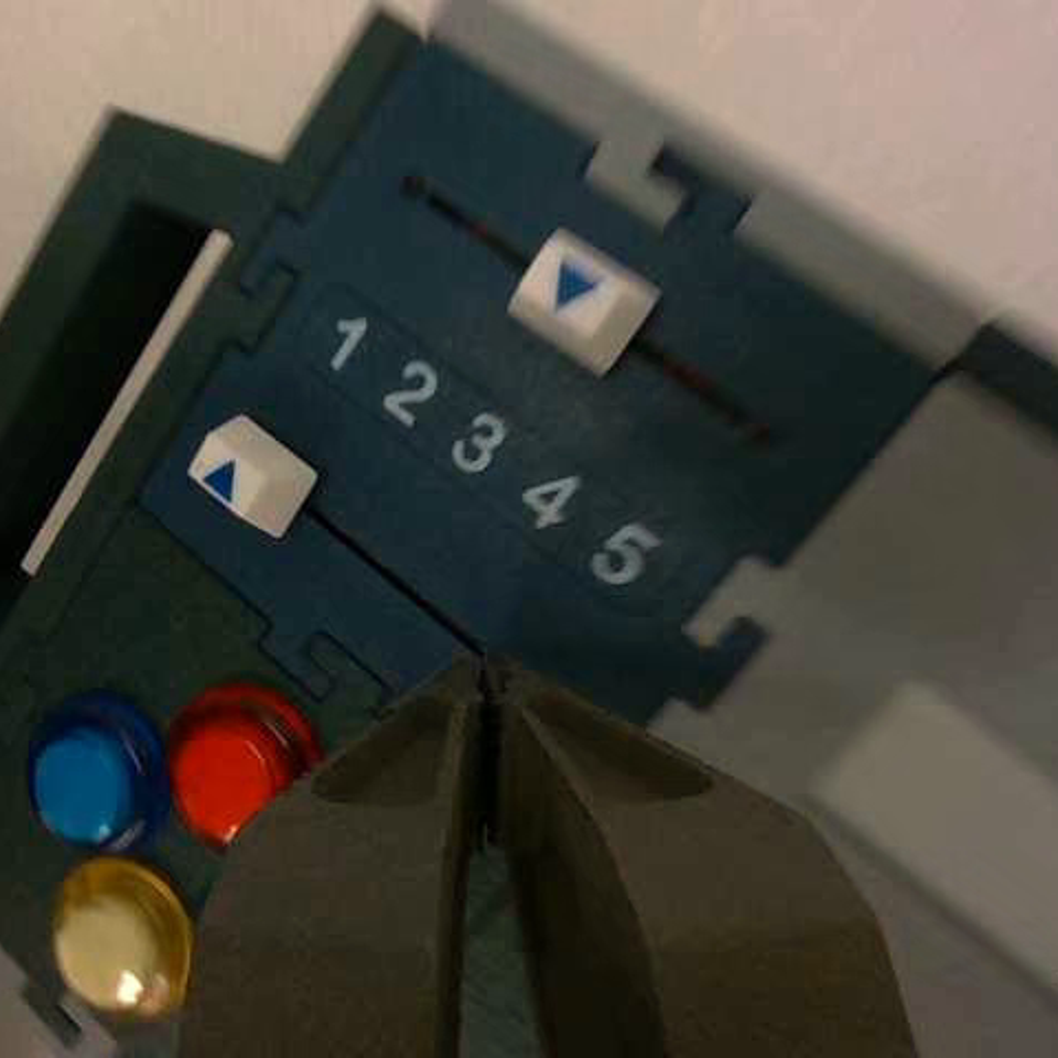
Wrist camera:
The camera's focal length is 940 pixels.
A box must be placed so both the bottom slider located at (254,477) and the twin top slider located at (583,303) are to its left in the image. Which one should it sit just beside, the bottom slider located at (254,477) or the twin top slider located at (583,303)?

the twin top slider

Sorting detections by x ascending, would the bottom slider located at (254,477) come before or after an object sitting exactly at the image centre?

before

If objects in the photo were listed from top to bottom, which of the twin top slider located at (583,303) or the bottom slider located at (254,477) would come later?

the bottom slider

